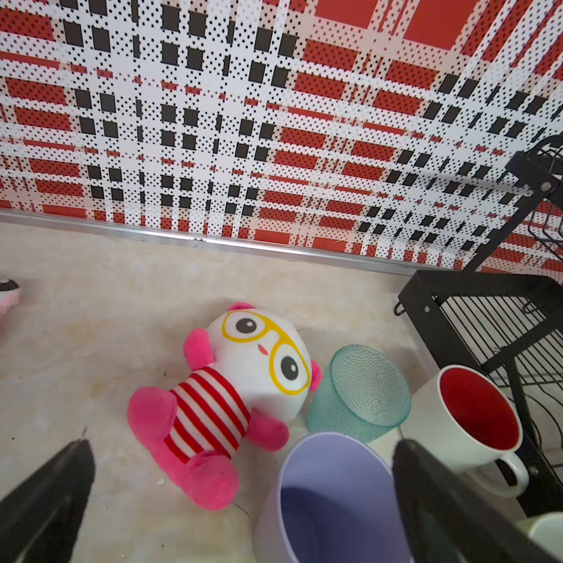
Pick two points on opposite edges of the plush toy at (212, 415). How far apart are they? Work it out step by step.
Real size ≈ 17.6 cm
Opposite edges: (161, 469), (295, 329)
Size in the image = √((295 − 161)² + (469 − 329)²) = 194 px
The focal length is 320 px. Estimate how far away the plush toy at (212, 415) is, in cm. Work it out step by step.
Distance from the camera = focal length × real size / size in the image = 320 × 17.6 / 194 = 29.0 cm
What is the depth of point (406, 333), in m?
0.478
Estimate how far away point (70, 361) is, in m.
0.351
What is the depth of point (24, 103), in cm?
41.2
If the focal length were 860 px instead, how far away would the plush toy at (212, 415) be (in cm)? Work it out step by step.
Distance from the camera = focal length × real size / size in the image = 860 × 17.6 / 194 = 78.0 cm
